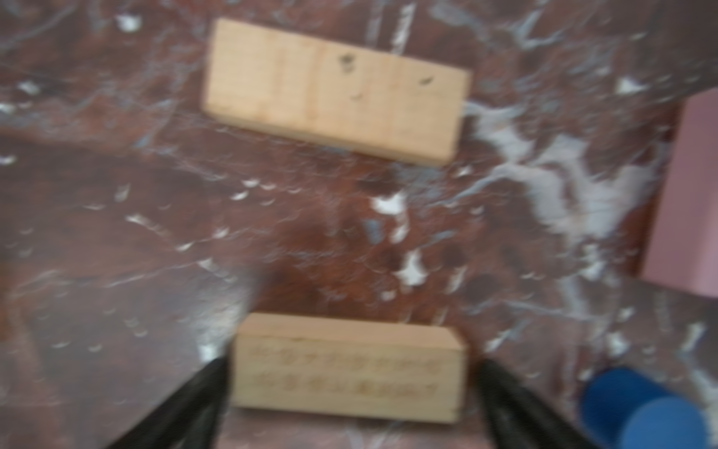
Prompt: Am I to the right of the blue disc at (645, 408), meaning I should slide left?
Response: No

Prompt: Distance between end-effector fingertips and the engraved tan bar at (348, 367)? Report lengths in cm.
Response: 1.4

